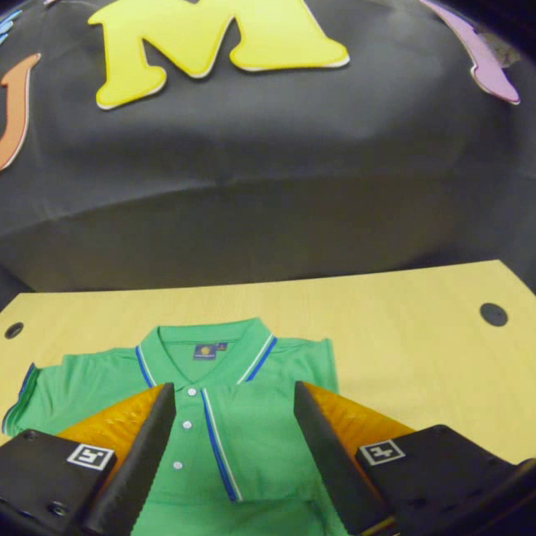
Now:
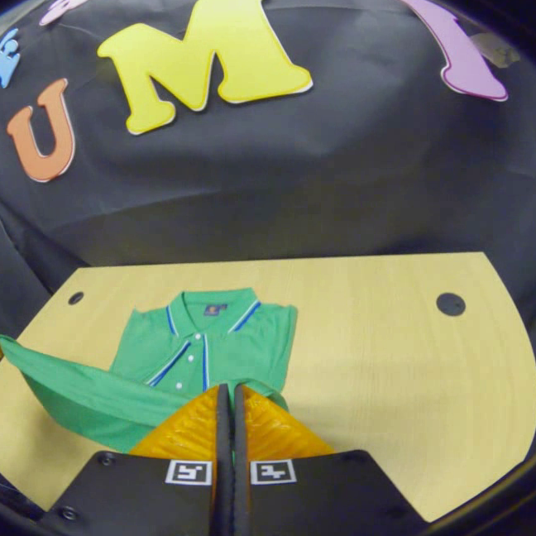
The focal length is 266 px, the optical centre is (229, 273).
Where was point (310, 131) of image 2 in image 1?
[342, 111]
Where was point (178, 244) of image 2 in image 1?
[147, 261]
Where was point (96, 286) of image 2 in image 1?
[39, 316]
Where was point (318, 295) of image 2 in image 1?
[350, 322]
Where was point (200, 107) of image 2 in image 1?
[202, 73]
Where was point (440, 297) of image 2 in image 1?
[482, 308]
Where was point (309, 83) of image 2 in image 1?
[345, 59]
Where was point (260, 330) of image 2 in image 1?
[291, 379]
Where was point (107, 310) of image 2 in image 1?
[53, 351]
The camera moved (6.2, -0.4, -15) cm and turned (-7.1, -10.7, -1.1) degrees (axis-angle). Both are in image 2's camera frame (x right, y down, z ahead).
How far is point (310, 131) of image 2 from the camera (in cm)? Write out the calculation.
Same point in image 1: (342, 111)
Lens distortion: too large to triangulate
Depth ≈ 33.8 cm
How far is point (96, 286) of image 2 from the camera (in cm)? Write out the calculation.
Same point in image 1: (39, 316)
Lens distortion: too large to triangulate
Depth ≈ 65.8 cm
